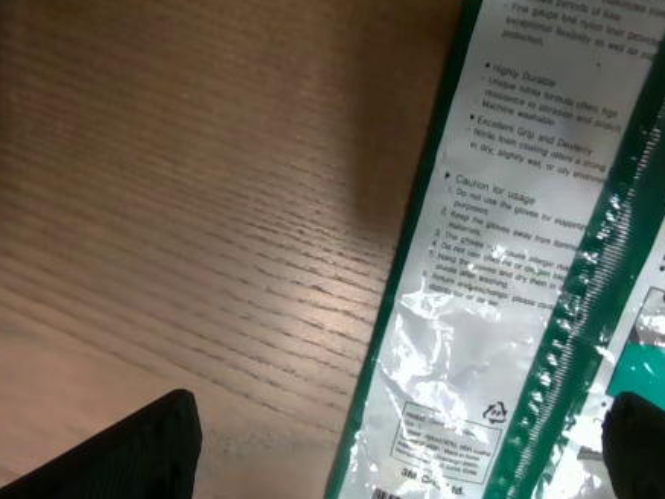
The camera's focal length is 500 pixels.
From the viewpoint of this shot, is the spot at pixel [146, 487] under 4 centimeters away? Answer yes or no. No
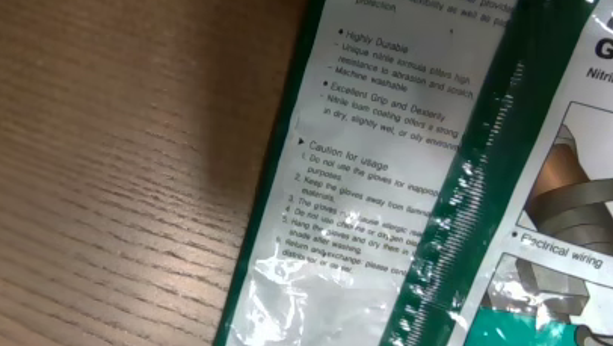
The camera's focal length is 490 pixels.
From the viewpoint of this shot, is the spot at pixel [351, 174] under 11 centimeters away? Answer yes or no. No
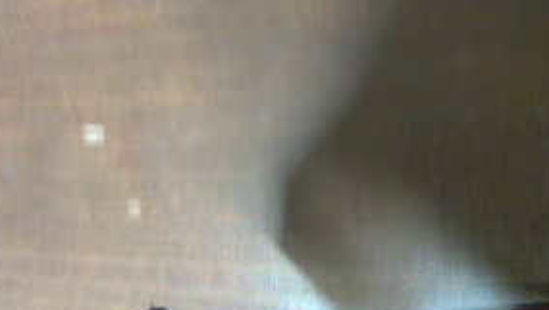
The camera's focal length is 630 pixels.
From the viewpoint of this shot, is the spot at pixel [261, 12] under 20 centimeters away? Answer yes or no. Yes
